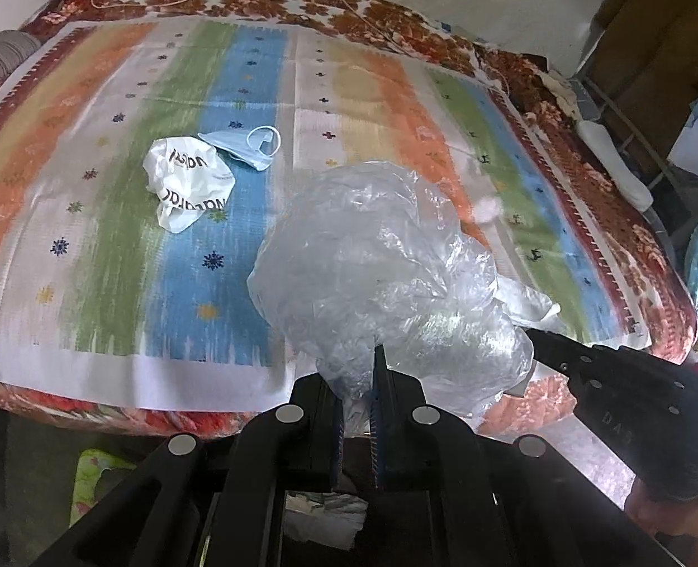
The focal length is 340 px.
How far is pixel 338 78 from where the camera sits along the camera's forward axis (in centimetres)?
61.0

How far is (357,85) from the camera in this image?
613mm

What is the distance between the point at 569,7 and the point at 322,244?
1.533 m

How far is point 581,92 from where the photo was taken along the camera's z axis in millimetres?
1007

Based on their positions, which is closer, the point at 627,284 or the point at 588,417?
the point at 588,417

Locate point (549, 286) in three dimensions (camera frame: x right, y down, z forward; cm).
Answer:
(32.1, 0.9, 48.4)

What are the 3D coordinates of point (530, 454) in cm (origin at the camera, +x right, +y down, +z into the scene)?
(4.0, 3.8, 6.1)

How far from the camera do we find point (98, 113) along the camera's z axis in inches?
14.97

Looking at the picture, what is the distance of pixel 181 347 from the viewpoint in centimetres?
28.0

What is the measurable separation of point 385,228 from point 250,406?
0.776 feet

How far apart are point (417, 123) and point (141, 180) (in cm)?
49.2

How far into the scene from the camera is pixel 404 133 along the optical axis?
56.4 centimetres

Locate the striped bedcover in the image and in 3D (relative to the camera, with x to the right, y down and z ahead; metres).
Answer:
[88,254], at (-0.277, -0.027, 0.287)

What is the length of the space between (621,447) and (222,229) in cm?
38.7

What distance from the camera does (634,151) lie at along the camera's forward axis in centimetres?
85.1

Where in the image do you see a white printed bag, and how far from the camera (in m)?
(189,187), 0.329 m

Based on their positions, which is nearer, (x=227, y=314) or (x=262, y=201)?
(x=227, y=314)

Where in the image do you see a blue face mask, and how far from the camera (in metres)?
(245, 148), 0.399 metres

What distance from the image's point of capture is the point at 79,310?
259 mm

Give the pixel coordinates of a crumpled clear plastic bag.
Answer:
[385,277]

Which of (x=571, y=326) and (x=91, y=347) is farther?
(x=571, y=326)
